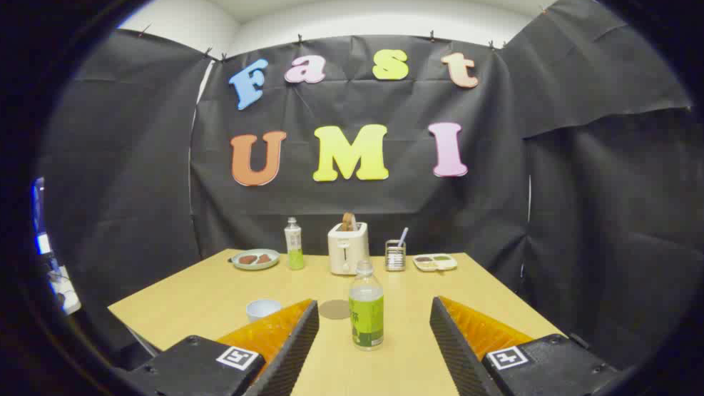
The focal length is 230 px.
<question>Work out how far the point at (344, 109) is from the camera's viewpoint.</question>
<answer>roughly 1.084 metres</answer>
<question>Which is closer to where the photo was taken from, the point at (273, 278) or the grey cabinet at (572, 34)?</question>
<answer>I can't see the grey cabinet here.</answer>
<question>Find a divided dish and give the pixel.</question>
<answer>(435, 262)</answer>
<question>Could you check which is nearer to the camera, the point at (199, 106) or the wooden table at (406, 367)?</question>
<answer>the wooden table at (406, 367)</answer>
<question>Find the round brown coaster and give the pixel.</question>
<answer>(334, 309)</answer>
